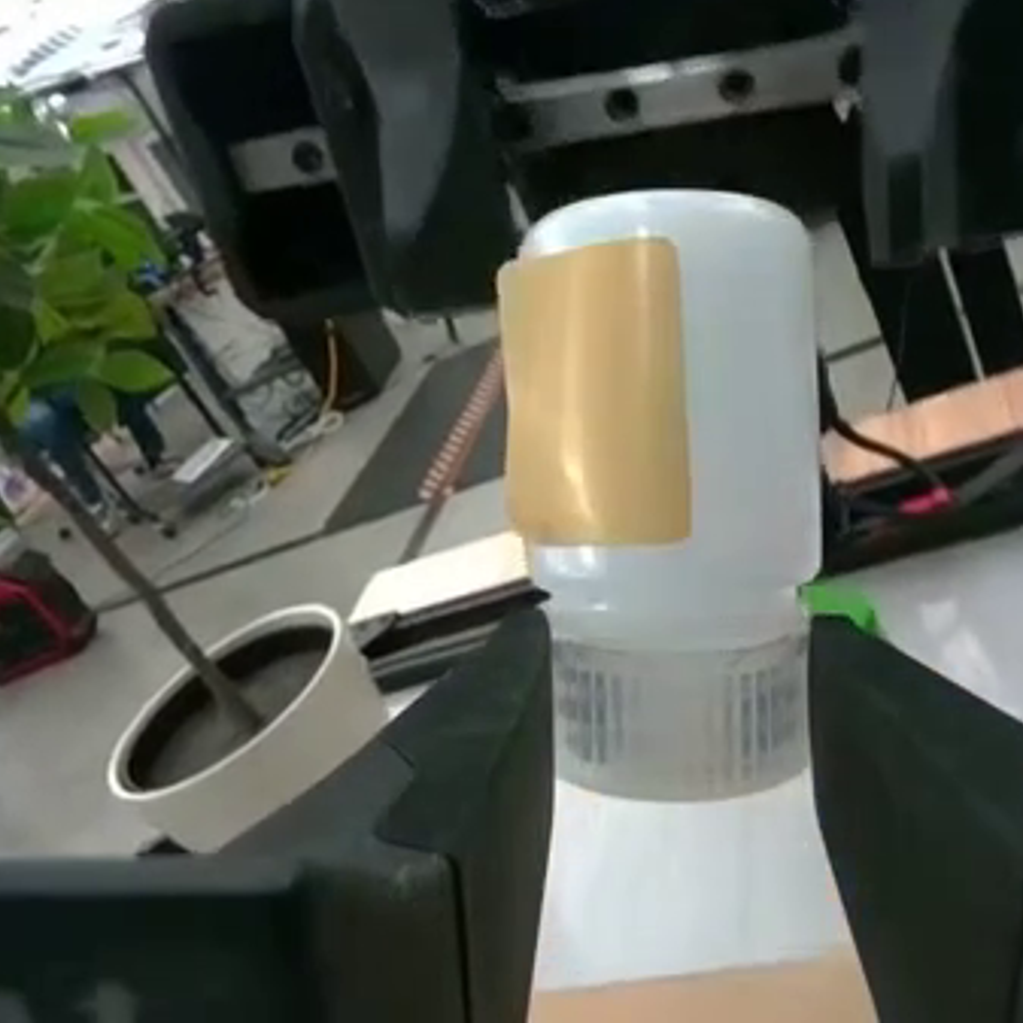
* **the white bottle real width (cm):** 3
* **the white bottle end-to-end length (cm):** 6
